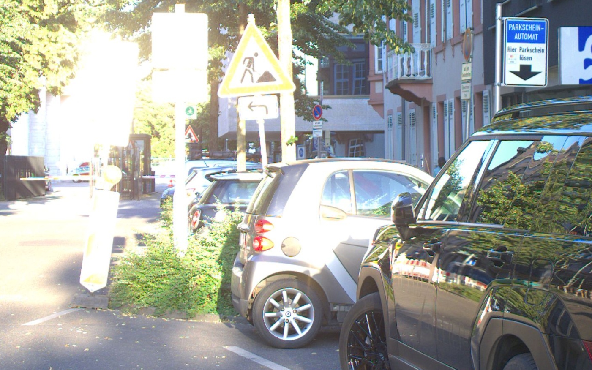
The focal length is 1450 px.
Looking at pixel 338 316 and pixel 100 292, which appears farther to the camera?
pixel 100 292

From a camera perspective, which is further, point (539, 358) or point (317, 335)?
point (317, 335)

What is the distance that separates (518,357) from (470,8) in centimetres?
2969

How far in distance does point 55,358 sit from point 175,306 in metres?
3.51

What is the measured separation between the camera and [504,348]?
6.08m

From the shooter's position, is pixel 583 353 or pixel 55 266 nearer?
pixel 583 353

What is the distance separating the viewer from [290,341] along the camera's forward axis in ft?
38.1

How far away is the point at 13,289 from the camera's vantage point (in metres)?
18.0

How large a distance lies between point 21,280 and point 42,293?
2.28m

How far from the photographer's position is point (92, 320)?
1426cm

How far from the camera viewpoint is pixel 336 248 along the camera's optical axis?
1175 centimetres

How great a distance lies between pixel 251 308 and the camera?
467 inches

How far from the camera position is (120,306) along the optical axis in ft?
50.9

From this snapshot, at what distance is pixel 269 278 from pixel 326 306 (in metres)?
0.51

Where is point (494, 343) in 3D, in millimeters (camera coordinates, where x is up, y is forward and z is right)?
(-664, 6114, 837)

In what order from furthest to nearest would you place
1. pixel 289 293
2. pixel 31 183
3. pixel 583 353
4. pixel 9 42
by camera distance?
pixel 31 183
pixel 9 42
pixel 289 293
pixel 583 353

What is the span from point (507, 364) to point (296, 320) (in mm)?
5872

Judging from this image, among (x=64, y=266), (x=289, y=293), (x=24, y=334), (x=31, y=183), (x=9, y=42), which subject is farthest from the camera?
(x=31, y=183)

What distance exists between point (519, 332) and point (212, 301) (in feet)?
29.0

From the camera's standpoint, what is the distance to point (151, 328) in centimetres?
1336

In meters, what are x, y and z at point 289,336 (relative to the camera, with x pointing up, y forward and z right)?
(-1.22, 11.74, -0.05)

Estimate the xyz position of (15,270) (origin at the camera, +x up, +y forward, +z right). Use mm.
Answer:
(-1265, 21372, -4157)

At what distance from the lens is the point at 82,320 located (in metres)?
14.2
